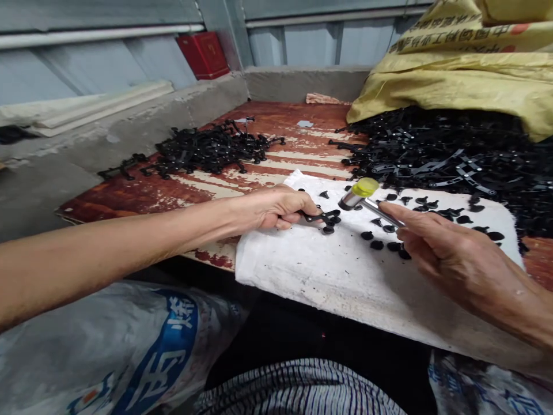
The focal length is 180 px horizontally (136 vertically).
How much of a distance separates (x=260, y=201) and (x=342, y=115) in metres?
0.62

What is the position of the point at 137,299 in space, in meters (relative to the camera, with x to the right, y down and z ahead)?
(-0.267, 0.239, 0.376)

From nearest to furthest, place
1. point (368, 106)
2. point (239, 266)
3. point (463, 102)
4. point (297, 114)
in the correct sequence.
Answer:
point (239, 266), point (463, 102), point (368, 106), point (297, 114)

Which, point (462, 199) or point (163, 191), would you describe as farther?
point (163, 191)

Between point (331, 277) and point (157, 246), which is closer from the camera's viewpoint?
point (157, 246)

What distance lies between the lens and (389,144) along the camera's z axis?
35.7cm

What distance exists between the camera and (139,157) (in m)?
0.52

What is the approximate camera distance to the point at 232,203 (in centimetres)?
17.0

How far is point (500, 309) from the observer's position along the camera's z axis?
101mm

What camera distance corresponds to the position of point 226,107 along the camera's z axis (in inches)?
27.88

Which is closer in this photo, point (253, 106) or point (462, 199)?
point (462, 199)

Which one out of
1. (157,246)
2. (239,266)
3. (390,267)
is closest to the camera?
(157,246)

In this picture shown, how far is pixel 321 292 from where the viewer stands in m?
0.21

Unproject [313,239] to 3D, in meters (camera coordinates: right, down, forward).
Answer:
(0.054, 0.060, 0.248)

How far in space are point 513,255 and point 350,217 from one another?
0.20 m

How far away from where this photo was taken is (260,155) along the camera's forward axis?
1.411 ft

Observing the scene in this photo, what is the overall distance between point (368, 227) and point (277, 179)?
0.731 ft

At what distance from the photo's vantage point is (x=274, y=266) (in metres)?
0.23

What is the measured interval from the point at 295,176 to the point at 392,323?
305 millimetres

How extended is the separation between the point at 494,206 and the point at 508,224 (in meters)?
0.04

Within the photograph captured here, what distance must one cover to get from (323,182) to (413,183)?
151 millimetres

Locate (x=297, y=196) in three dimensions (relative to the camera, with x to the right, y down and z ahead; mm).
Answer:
(25, -16, 197)

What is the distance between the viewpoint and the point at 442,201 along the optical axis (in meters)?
0.26
